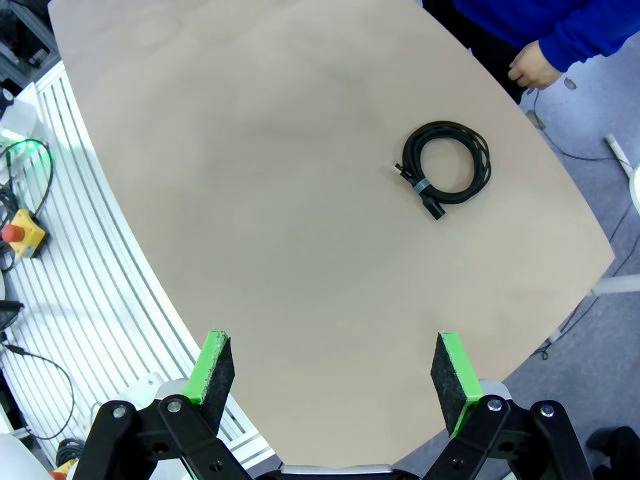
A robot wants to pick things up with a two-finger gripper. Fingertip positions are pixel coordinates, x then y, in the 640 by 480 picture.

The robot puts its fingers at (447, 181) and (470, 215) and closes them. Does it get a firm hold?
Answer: Yes

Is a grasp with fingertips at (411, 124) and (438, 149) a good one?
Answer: Yes

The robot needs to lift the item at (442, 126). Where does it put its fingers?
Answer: [[406, 130], [430, 150]]

